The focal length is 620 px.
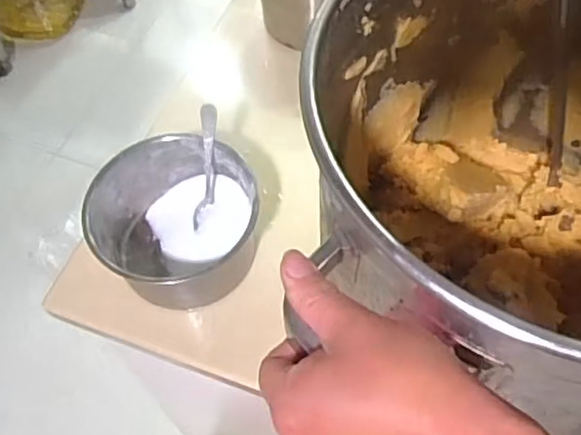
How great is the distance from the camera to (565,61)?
48.7cm

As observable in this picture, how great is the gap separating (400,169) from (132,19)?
165.0 cm

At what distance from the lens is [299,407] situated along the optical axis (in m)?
0.273

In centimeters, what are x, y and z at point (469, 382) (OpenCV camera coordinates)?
(7.3, 6.8, 25.4)

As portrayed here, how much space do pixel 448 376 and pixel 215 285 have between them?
368 millimetres

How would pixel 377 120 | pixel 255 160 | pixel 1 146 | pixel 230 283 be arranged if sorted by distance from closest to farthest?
1. pixel 377 120
2. pixel 230 283
3. pixel 255 160
4. pixel 1 146

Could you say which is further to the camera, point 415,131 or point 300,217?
point 300,217

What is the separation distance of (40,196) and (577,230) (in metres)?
1.632

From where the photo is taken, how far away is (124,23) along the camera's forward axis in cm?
192.2

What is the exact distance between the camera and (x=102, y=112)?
1933mm

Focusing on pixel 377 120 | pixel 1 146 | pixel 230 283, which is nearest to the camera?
pixel 377 120

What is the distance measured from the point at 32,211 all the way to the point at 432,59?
1576mm

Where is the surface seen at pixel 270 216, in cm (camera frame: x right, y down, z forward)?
(-2.1, -0.1, 63.9)

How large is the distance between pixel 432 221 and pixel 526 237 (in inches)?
3.25

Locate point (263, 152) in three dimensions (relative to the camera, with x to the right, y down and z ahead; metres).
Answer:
(-0.029, -0.071, 0.675)

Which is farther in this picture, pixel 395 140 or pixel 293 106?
pixel 293 106

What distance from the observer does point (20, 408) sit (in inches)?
57.25

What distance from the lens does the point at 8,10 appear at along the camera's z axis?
1.808 meters

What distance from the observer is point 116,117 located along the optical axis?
1951 millimetres

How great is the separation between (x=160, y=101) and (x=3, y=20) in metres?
0.501

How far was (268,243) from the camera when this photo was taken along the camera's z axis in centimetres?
61.8

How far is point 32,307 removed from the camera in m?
1.654

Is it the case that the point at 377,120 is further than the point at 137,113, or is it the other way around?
the point at 137,113
